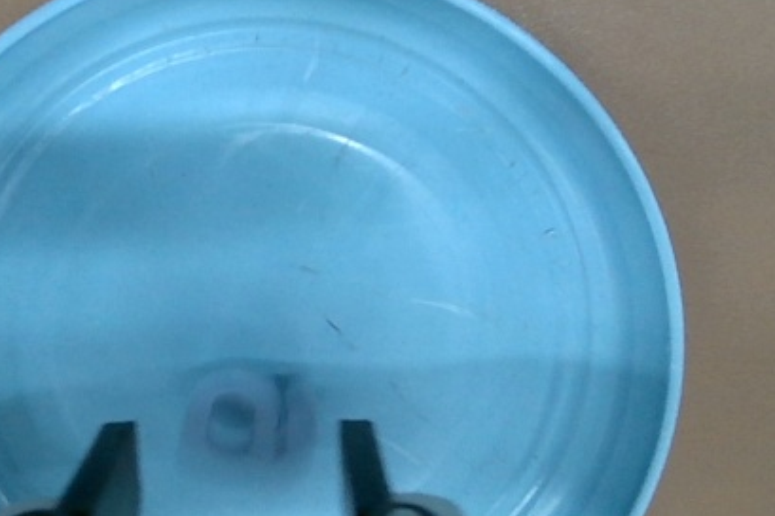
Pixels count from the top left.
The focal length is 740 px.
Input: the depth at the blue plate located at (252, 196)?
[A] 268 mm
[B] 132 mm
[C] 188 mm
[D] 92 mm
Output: [C] 188 mm
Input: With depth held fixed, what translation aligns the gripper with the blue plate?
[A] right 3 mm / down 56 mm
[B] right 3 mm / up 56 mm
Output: [B] right 3 mm / up 56 mm
